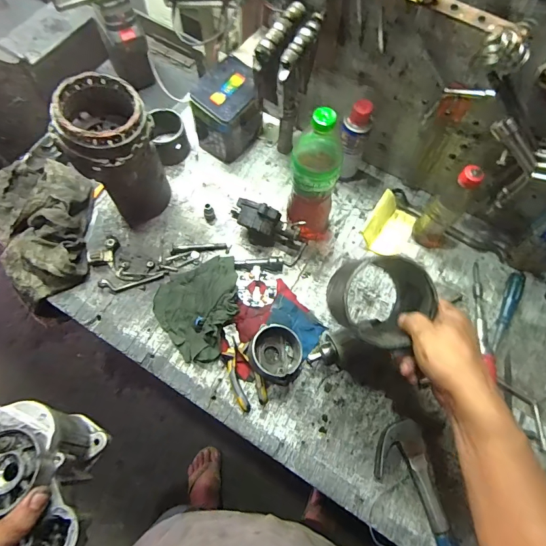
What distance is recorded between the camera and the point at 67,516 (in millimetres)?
366

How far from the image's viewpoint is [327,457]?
0.59m

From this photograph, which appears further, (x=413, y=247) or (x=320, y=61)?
(x=413, y=247)

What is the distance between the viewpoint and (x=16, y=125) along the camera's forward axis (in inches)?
29.85

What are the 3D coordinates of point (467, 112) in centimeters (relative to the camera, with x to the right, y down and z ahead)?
(29.9, -24.8, 60.5)

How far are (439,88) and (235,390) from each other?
56.2cm

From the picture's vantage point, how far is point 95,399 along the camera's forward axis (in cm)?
146.2

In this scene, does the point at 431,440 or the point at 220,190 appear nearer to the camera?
the point at 431,440

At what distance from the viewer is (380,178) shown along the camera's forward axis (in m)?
0.81

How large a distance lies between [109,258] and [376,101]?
563mm

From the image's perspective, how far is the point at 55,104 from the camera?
539 mm

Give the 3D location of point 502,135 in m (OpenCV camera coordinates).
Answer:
(0.304, -0.182, 0.520)

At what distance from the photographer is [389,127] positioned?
715 mm

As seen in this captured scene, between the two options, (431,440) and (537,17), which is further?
(431,440)

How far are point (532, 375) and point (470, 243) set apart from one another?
0.844ft

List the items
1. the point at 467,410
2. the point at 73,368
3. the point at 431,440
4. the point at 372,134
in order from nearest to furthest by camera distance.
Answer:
1. the point at 467,410
2. the point at 431,440
3. the point at 372,134
4. the point at 73,368

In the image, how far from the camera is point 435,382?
40.6 cm

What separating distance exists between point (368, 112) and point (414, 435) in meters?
0.52

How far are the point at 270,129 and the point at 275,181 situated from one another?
0.13m

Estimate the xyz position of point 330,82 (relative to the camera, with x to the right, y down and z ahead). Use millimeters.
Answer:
(102, -341, 699)

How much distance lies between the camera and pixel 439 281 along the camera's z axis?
720mm

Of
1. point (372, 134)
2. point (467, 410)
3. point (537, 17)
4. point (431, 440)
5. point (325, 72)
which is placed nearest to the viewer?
point (467, 410)

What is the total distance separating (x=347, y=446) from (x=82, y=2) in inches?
37.29
